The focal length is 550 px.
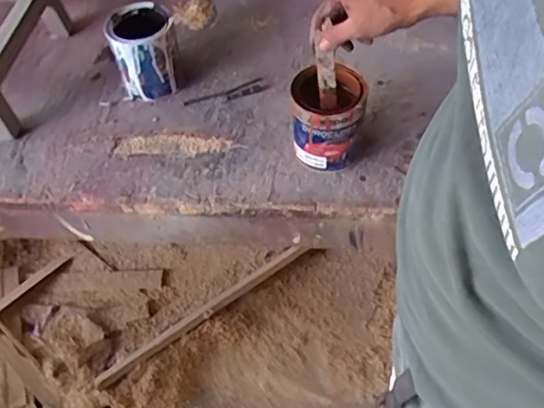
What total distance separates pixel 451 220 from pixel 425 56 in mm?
762

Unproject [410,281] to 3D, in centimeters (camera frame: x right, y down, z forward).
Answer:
(10.1, 5.7, 40.8)

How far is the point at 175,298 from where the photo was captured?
1.61 meters

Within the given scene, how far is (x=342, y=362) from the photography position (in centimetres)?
147.6

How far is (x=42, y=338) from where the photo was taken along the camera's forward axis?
1.56m

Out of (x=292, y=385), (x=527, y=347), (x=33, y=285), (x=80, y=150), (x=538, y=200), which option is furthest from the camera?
(x=33, y=285)

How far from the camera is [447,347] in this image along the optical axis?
0.37 m

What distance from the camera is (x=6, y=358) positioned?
151.3 centimetres

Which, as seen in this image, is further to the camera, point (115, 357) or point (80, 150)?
point (115, 357)

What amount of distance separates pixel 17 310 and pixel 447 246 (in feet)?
5.14

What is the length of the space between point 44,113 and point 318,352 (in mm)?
925

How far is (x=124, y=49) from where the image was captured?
2.912 ft

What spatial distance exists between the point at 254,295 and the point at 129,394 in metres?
0.42

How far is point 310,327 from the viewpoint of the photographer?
154.0 cm

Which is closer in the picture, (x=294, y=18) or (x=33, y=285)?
(x=294, y=18)

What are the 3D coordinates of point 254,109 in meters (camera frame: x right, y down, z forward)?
(-0.030, -0.163, 0.951)

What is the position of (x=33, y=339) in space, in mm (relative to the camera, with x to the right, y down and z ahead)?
(-684, 388, 1574)

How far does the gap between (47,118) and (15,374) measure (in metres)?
0.82

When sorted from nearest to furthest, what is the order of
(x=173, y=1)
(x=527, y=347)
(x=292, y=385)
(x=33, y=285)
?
(x=527, y=347)
(x=173, y=1)
(x=292, y=385)
(x=33, y=285)

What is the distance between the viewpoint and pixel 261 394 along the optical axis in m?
1.45

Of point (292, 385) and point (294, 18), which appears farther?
point (292, 385)

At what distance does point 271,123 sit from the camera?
0.93 m

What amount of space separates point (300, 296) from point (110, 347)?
548 mm
